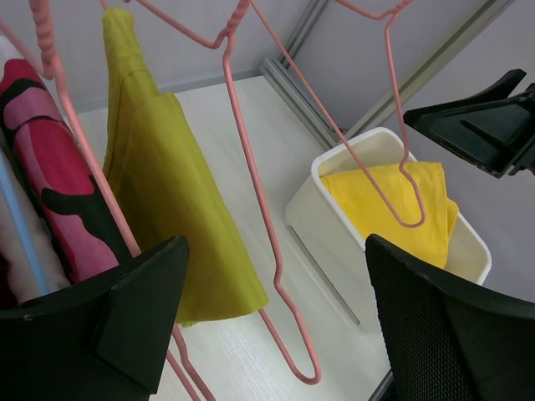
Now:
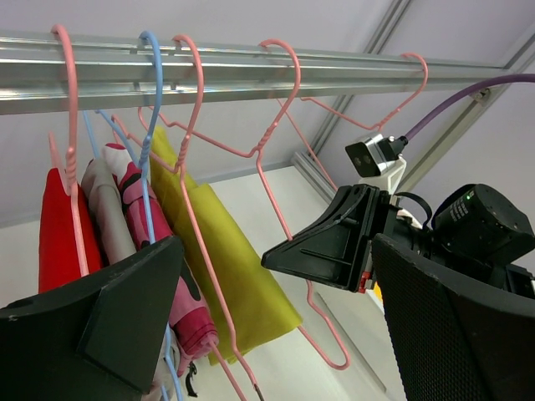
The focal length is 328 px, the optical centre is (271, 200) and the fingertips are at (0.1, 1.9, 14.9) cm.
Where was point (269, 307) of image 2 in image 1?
[226, 274]
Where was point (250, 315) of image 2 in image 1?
[202, 279]
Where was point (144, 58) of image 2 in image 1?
out of view
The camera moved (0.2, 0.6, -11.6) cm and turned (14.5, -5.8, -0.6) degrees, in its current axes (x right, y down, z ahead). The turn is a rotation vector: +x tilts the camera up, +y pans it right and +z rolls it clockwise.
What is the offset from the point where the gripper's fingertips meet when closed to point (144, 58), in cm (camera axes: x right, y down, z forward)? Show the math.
Same point in image 1: out of view, so can't triangulate
Estimated depth: about 18.3 cm
Right of the camera = (x - centre x) * depth / focal length = (144 - 271) * 18.3 / 328 = -7.1 cm
Down from the camera = (y - centre y) * depth / focal length = (58 - 200) * 18.3 / 328 = -7.9 cm
From the fingertips = (right, down, depth) - fingertips = (-7.1, -7.9, 18.3) - (0.1, 1.9, 14.9) = (-7.2, -9.8, 3.4) cm
Between the fingers? no
